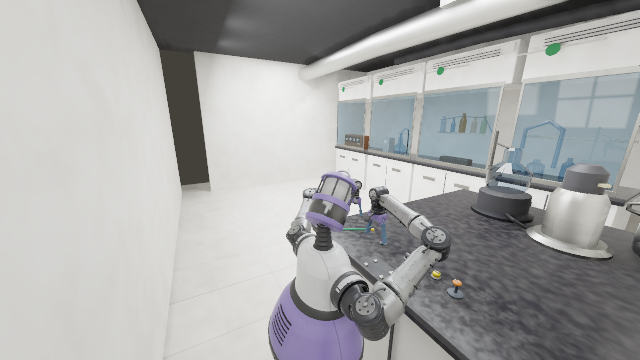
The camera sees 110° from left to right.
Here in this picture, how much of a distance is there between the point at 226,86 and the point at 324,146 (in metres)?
3.096

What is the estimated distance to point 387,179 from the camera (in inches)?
202.40

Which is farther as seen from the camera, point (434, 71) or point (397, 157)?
point (397, 157)

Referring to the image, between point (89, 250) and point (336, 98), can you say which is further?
point (336, 98)

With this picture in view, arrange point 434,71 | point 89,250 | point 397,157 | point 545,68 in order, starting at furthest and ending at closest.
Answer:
point 397,157
point 434,71
point 545,68
point 89,250

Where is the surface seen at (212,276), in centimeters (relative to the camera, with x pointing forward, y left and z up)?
(269.0, 126.2, -113.3)

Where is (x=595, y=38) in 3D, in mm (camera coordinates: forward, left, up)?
(2362, -2841, 1459)

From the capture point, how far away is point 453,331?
88.5 centimetres

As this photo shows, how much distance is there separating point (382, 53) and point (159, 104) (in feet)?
11.935

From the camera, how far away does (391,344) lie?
1.179m

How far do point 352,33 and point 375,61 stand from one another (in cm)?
213.3

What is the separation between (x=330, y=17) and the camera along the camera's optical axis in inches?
129.55

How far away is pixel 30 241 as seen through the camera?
0.606 meters

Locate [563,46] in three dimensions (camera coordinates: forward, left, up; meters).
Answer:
(2.517, -2.676, 1.467)

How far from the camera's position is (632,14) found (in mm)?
2124

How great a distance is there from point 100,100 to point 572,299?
2524 mm

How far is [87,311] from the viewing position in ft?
2.714

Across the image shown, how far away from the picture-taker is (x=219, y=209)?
4672 millimetres

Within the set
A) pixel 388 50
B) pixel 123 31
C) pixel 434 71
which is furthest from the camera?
pixel 434 71

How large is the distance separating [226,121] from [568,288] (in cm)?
599.2

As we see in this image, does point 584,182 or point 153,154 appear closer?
point 584,182

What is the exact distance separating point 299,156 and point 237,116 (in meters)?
1.990

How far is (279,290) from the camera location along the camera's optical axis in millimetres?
2474
